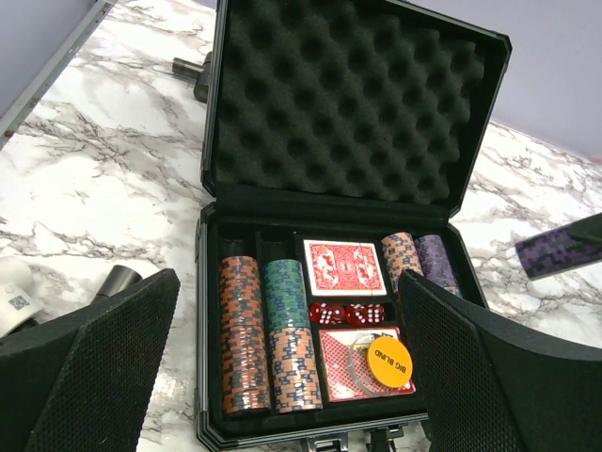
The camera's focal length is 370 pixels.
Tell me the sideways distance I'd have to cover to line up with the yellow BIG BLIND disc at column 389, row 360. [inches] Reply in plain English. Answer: The sideways correction needed to align the end effector with the yellow BIG BLIND disc at column 389, row 360 is 3.5 in to the right.
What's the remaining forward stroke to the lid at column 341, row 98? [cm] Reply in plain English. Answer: The gripper's remaining advance to be level with the lid at column 341, row 98 is 27.6 cm.
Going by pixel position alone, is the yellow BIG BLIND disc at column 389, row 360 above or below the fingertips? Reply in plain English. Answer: In the picture, the yellow BIG BLIND disc at column 389, row 360 is below the fingertips.
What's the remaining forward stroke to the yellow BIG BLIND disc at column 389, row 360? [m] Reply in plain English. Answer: Ignoring sideways offset, the yellow BIG BLIND disc at column 389, row 360 is ahead of the fingertips along the gripper's axis by 0.049 m.
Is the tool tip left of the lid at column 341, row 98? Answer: Yes.
